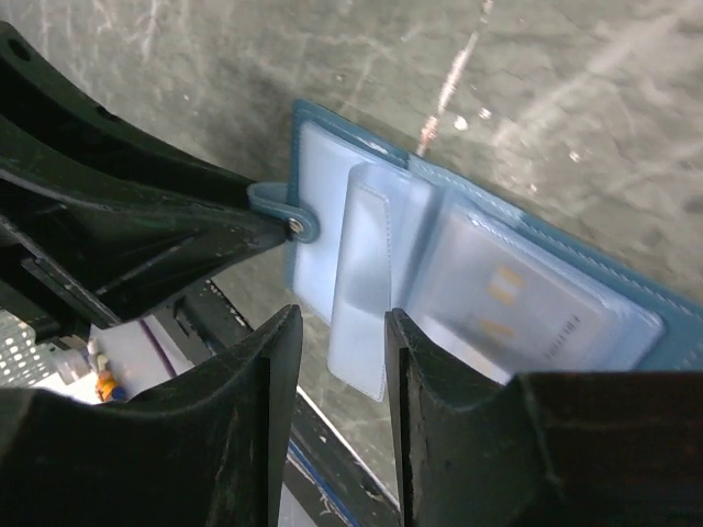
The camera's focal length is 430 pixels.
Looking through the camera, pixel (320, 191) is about 7.1 in away.
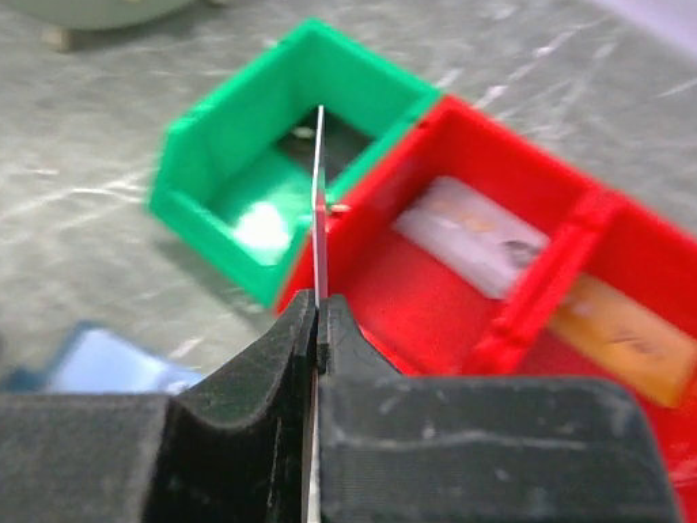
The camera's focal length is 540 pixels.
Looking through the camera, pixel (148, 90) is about 17.9 in away.
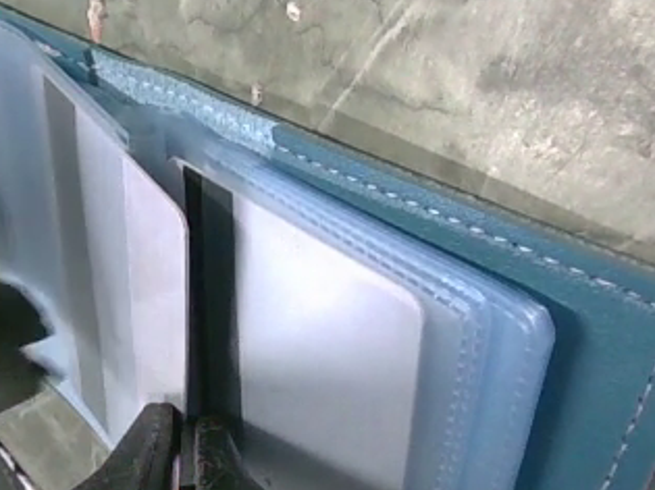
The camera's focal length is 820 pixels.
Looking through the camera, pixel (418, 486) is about 4.4 in away.
